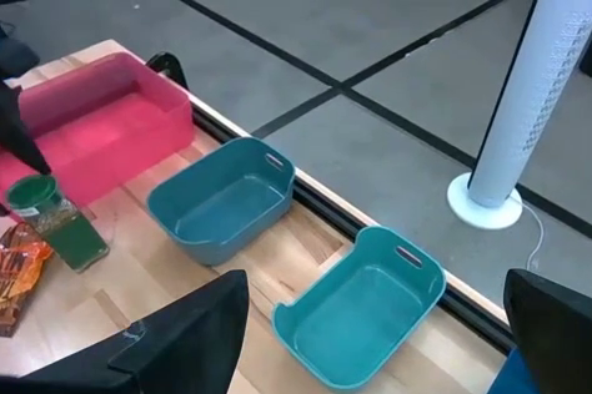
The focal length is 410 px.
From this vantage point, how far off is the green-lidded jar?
Depth: 15.8 inches.
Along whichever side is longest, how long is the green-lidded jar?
Looks like 4.3 inches.
